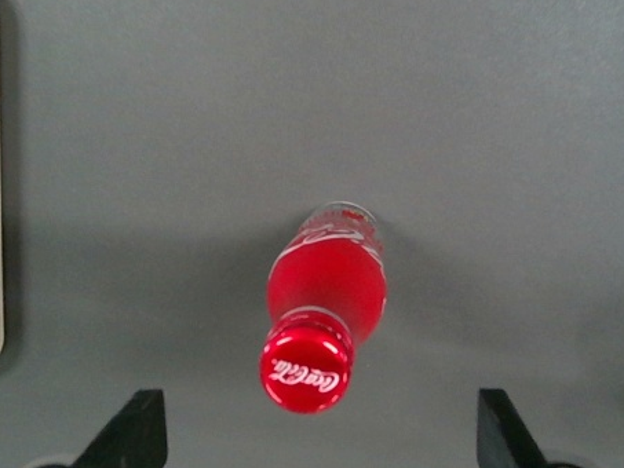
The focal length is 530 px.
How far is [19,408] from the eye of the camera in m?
0.375

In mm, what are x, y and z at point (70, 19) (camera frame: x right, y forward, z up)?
(-144, 322, 129)

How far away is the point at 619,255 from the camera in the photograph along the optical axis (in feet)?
1.059

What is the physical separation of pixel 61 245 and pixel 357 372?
8.18 inches

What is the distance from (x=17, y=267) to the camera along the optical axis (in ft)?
1.167

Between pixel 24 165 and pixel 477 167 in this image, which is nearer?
pixel 477 167

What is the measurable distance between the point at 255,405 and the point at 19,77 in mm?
255

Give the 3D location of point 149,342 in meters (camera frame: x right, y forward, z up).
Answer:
(-0.106, 0.359, -0.071)

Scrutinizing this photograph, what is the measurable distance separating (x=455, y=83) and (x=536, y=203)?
0.090 meters

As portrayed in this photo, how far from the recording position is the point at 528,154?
316 mm

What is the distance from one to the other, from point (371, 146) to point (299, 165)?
4.6cm

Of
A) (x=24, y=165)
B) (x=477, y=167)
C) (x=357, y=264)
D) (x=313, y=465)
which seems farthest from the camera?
(x=313, y=465)

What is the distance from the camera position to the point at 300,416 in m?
0.361

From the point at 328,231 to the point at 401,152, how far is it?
0.340 ft

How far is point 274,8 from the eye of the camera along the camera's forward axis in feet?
1.022

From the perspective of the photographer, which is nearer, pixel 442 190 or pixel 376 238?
pixel 376 238

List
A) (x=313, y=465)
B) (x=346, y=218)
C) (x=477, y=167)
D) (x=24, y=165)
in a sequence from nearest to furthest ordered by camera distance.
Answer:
(x=346, y=218) → (x=477, y=167) → (x=24, y=165) → (x=313, y=465)

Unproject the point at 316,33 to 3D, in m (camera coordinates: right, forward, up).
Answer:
(0.003, 0.312, 0.119)

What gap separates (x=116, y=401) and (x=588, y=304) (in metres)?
0.319

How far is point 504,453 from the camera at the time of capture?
4.23 inches

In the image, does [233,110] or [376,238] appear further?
[233,110]

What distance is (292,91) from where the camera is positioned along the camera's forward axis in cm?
32.0

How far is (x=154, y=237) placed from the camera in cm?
34.4
